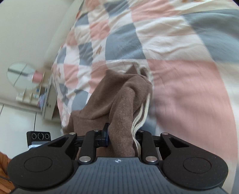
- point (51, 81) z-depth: 104.8 centimeters
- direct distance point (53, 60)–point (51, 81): 22.8 centimeters
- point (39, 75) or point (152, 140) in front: Point (152, 140)
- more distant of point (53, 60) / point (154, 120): Point (53, 60)
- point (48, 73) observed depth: 121.7 centimeters
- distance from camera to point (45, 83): 125.8 centimeters
